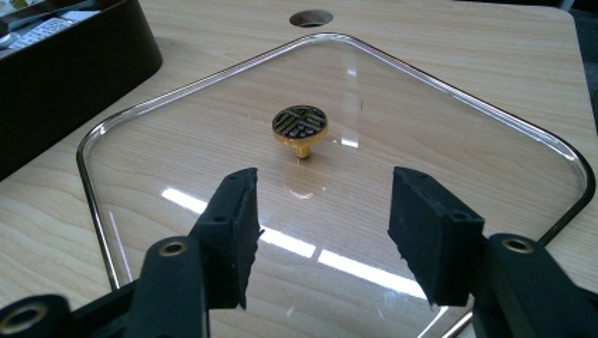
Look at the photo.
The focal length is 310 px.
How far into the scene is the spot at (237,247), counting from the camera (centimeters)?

7.2

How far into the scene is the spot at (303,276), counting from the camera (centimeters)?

14.7

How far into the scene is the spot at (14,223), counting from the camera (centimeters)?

18.4

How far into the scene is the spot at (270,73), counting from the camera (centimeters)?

27.3

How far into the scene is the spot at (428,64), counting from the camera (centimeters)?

26.4

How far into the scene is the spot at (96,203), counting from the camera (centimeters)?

18.9

